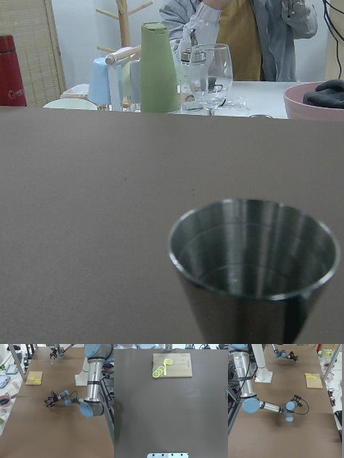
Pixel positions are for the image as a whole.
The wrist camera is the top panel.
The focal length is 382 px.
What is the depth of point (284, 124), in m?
0.538
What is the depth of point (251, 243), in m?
0.132
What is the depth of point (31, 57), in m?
1.770
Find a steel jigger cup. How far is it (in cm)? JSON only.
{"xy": [253, 266], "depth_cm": 13.3}
